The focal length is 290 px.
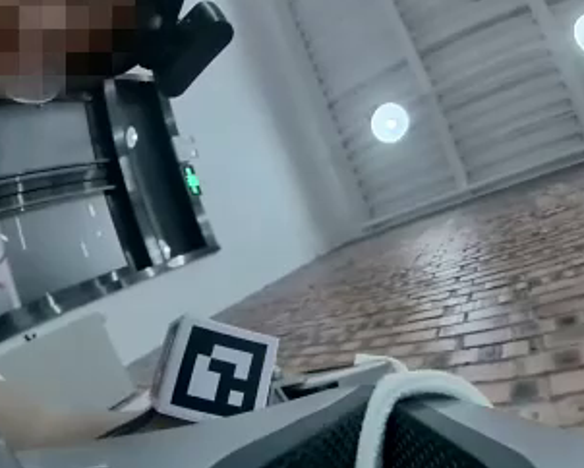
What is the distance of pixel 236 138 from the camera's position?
350.9 cm

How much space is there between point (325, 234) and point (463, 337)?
3514mm

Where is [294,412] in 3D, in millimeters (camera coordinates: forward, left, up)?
(89, 2, -59)

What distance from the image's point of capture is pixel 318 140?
424.5 centimetres

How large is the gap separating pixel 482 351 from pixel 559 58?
422.6cm

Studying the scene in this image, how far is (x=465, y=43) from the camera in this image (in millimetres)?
3064

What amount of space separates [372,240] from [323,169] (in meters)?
1.663

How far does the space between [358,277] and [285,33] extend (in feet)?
14.834

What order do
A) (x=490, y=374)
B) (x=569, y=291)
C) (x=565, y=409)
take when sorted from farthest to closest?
(x=569, y=291)
(x=490, y=374)
(x=565, y=409)

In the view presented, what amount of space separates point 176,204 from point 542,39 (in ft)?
15.461

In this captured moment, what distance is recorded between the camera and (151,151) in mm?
2780

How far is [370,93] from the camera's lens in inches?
159.78

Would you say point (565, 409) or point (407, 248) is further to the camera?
point (407, 248)

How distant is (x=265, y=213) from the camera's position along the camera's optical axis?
3.467 metres

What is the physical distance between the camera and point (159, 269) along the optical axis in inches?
96.42

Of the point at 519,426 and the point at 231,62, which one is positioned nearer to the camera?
the point at 519,426

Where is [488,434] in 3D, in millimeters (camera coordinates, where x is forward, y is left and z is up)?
(59, -51, -58)

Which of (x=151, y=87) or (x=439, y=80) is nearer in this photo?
(x=151, y=87)

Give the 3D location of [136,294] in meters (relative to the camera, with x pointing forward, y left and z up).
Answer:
(2.275, 1.226, -0.455)

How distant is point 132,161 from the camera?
8.604 ft

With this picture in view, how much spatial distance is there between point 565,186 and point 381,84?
318.7cm

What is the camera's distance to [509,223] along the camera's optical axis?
1244 mm

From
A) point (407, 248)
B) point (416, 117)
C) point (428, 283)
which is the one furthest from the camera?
point (416, 117)
